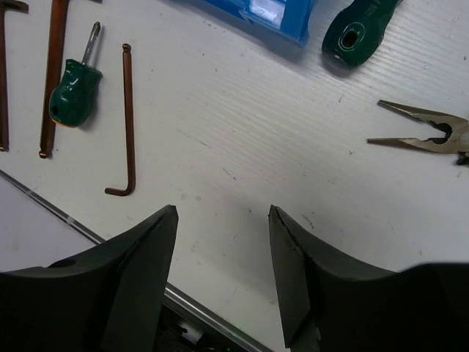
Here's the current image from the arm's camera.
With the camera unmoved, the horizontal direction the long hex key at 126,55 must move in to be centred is right.
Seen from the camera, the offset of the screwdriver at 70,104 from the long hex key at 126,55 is 0.051 metres left, 0.044 metres down and 0.001 metres forward.
